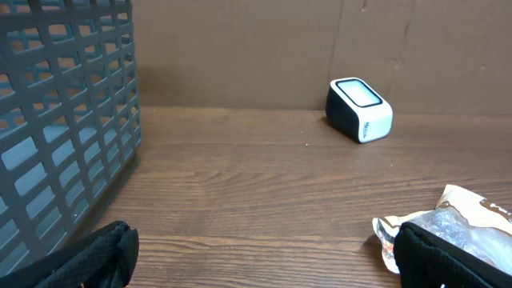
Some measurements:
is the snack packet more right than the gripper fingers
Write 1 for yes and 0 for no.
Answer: 1
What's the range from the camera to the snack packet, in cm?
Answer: 28.3 cm.
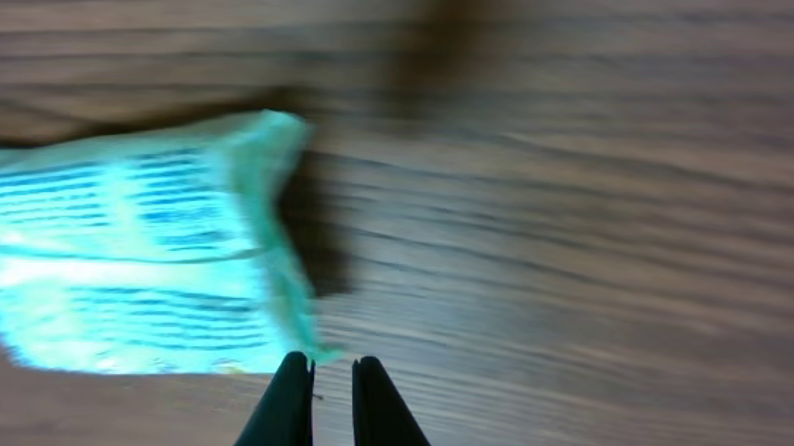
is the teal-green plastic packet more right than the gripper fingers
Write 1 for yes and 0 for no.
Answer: 0
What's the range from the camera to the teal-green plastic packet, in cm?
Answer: 11.5 cm.
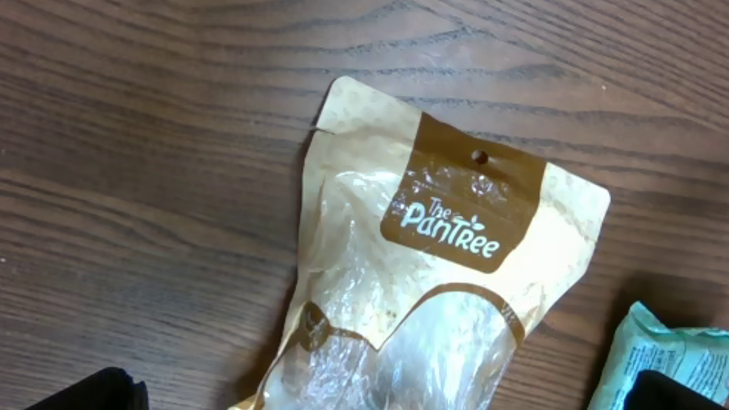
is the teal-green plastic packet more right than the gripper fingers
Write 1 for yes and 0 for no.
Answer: 1
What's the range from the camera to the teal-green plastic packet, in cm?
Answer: 25.4 cm.
